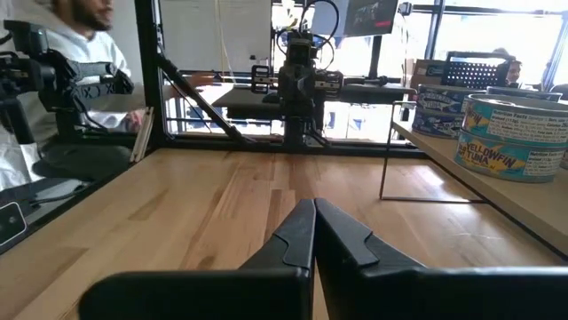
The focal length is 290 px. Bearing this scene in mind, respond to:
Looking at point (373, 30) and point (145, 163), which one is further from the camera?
point (373, 30)

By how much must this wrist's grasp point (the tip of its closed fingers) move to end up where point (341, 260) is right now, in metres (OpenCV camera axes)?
(0.002, 0.006, -0.040)

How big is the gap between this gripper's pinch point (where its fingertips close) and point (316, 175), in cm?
52.5

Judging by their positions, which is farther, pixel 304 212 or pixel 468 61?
pixel 468 61

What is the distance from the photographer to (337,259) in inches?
2.82

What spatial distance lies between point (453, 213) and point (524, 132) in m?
0.292

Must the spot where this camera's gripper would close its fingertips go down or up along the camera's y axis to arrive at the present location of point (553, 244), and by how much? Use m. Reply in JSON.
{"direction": "down", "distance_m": 0.035}

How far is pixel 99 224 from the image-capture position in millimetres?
420

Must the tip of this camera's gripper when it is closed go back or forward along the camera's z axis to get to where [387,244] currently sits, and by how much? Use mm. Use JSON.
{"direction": "back", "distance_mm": 40}

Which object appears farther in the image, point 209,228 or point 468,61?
point 468,61

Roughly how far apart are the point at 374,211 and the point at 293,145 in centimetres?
32.7

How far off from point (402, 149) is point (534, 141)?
1.808 feet

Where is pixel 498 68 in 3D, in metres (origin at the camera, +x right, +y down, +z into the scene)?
(1.770, -0.784, 2.417)

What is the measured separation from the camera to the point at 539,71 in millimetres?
3310

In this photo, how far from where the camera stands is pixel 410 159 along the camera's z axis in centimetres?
76.2

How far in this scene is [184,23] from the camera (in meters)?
3.105

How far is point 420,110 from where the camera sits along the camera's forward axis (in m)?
0.410

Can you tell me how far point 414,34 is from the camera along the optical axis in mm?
3277

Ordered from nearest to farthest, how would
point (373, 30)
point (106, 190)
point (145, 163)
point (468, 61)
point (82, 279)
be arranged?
point (82, 279), point (106, 190), point (145, 163), point (373, 30), point (468, 61)

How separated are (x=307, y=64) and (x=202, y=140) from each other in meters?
0.364

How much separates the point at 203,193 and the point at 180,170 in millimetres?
130

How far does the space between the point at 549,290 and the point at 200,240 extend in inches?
15.95

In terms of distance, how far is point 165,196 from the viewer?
50.9 centimetres

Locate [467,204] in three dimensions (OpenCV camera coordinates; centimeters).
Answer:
(32.8, 8.2, 52.8)

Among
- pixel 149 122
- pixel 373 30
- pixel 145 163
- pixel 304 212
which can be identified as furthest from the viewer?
pixel 373 30

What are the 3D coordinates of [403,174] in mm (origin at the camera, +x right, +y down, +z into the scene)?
(261, 32, 658)

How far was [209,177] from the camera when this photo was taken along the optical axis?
0.597 m
